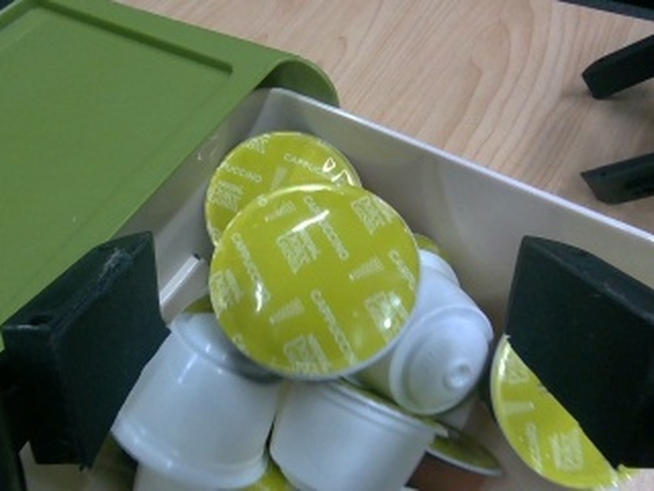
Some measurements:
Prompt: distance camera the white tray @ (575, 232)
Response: 12.6 cm

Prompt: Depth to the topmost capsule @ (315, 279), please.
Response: 11.0 cm

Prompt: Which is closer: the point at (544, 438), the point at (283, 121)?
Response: the point at (544, 438)

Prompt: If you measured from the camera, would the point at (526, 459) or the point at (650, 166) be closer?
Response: the point at (526, 459)

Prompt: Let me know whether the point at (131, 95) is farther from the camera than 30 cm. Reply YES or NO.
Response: NO

